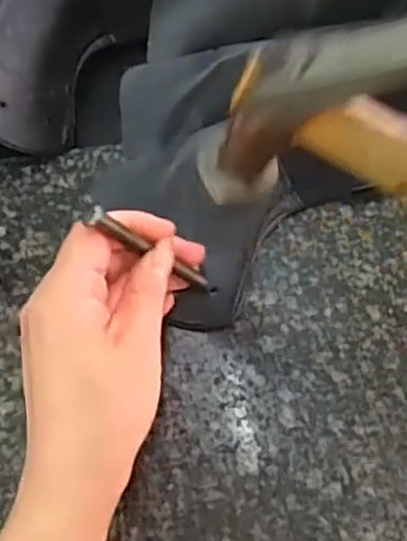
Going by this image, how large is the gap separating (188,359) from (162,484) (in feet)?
0.202

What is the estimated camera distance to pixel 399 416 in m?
0.364

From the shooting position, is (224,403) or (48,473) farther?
(224,403)

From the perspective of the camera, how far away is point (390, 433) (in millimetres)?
362

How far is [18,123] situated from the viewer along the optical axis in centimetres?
40.0

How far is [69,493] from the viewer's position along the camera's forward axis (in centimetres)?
29.5

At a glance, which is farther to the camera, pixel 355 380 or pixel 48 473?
pixel 355 380

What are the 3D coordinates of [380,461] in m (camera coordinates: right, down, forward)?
(0.090, 0.096, 0.358)

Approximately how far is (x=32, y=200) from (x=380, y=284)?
0.202 meters

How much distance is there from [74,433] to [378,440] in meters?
0.157

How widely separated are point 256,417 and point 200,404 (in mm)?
29

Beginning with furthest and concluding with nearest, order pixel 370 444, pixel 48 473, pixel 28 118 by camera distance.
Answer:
pixel 28 118 > pixel 370 444 > pixel 48 473

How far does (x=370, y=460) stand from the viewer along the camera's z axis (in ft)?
1.177

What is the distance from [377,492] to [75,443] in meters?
0.154

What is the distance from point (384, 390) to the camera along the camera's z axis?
0.368 meters

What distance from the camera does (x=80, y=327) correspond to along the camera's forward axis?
303 mm

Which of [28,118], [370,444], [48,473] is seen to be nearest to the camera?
[48,473]

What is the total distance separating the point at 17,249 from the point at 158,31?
0.471 ft

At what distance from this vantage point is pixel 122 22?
1.411 feet

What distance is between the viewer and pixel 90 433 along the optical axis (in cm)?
29.8

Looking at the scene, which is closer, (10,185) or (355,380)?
(355,380)

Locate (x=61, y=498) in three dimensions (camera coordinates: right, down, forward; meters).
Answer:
(-0.055, 0.089, 0.294)

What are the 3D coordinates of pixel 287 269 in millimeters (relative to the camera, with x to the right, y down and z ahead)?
(47, -1, 390)
